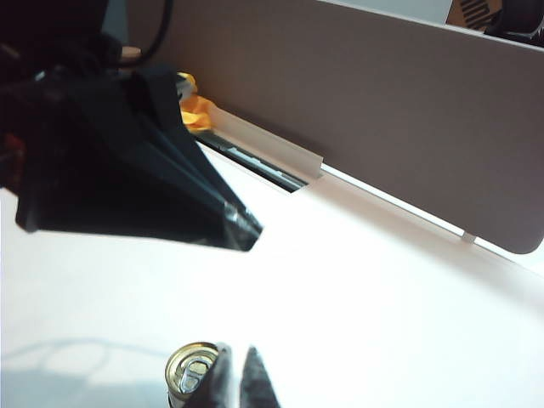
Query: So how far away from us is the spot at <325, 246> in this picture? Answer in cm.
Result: 66.7 centimetres
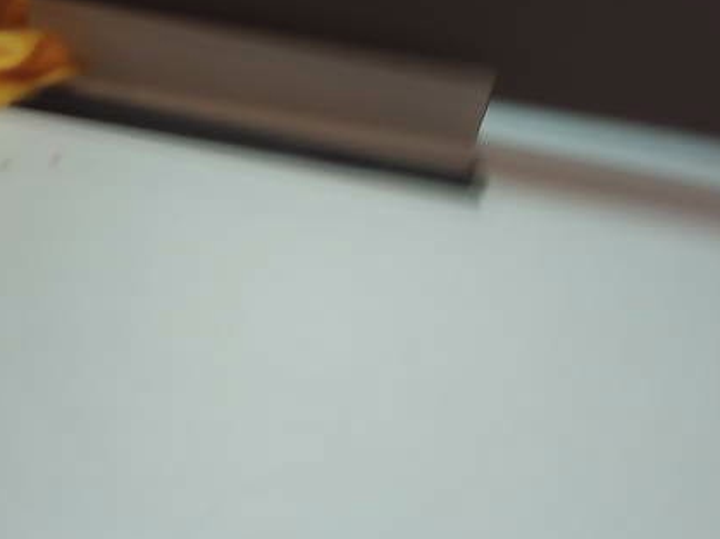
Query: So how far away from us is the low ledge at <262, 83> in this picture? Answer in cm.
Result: 63.1 centimetres
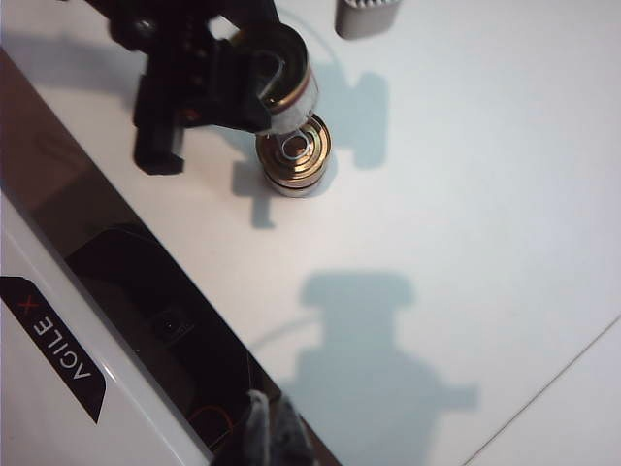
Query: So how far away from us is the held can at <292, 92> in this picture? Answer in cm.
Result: 24.1 centimetres
